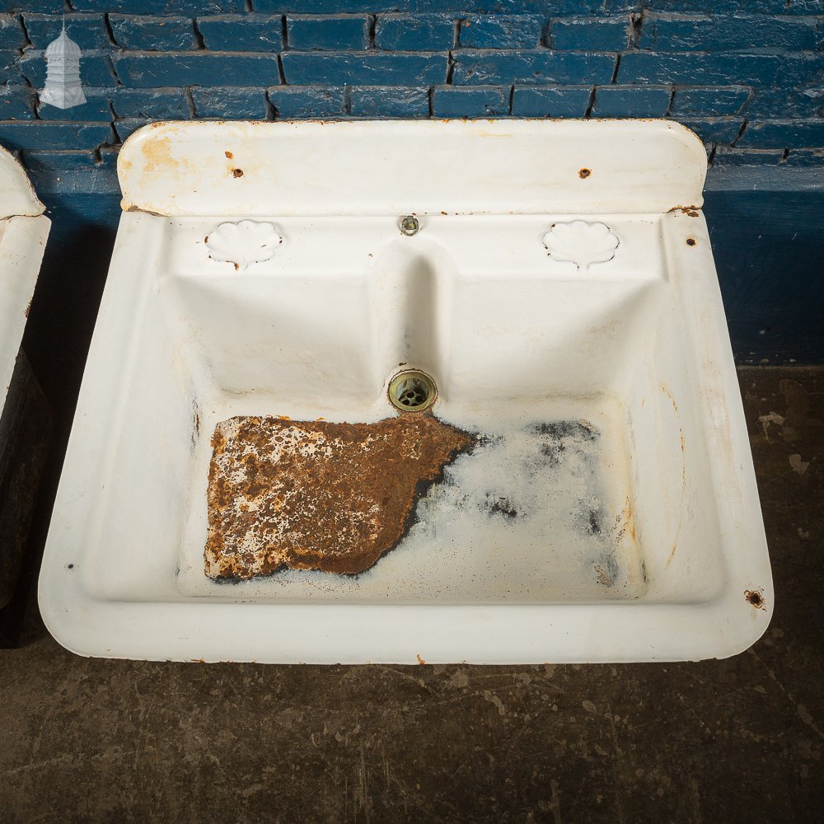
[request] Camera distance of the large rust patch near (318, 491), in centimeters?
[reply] Roughly 138.6 centimeters.
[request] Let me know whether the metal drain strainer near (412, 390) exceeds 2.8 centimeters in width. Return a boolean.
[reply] true
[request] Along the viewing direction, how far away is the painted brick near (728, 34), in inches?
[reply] Maybe 49.1 inches.
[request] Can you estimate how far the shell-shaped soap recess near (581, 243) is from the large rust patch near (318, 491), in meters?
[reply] About 0.452 meters, straight-line.
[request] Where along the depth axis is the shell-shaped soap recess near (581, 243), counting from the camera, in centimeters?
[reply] About 133.8 centimeters.
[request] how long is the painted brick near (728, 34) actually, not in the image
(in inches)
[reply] Looks like 7.8 inches.
